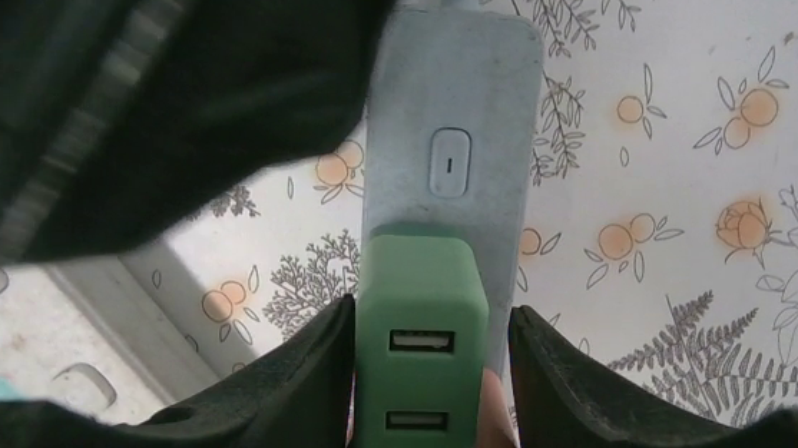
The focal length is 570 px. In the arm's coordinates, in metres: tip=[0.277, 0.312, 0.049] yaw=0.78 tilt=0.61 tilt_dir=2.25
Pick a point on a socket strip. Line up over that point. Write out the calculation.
Socket strip: at (453, 88)
Spot straight below the gripper: (434, 314)
Gap right in the picture ≈ 0.004 m
Gap up in the picture ≈ 0.058 m
Picture right, in the arm's axes = (cos(yaw), sin(yaw)) = (cos(0.78), sin(0.78)) = (0.711, 0.703)
Picture up, in the arm's axes = (-sin(yaw), cos(yaw)) = (-0.703, 0.711)
Move = gap right × picture right + gap up × picture up = 0.004 × (0.711, 0.703) + 0.058 × (-0.703, 0.711) = (-0.038, 0.044) m
Target = tip + move = (0.277, 0.312) + (-0.038, 0.044) = (0.239, 0.356) m
Length of the move = √((-0.038)² + 0.044²) = 0.058 m
Lined up before the move (within 0.02 m)? 0.058 ≥ 0.02, so no
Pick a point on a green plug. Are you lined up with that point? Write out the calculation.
Green plug: at (420, 347)
Spot straight below the gripper: (434, 314)
Gap right in the picture ≈ -0.005 m
Gap up in the picture ≈ 0.008 m (measured parallel to the ground, though from here the point appears below the landing spot)
Picture right, in the arm's axes = (cos(yaw), sin(yaw)) = (cos(0.78), sin(0.78)) = (0.711, 0.703)
Picture up, in the arm's axes = (-sin(yaw), cos(yaw)) = (-0.703, 0.711)
Move = gap right × picture right + gap up × picture up = -0.005 × (0.711, 0.703) + 0.008 × (-0.703, 0.711) = (-0.009, 0.002) m
Target = tip + move = (0.277, 0.312) + (-0.009, 0.002) = (0.268, 0.314) m
Length of the move = √((-0.009)² + 0.002²) = 0.009 m
Lined up (within 0.02 m)? 0.009 < 0.02, so yes
